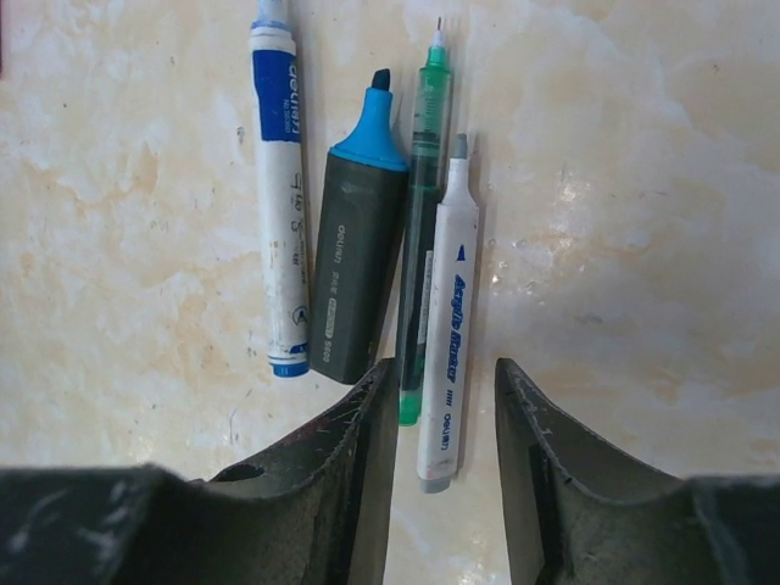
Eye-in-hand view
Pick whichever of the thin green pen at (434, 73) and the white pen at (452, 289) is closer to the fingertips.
The white pen.
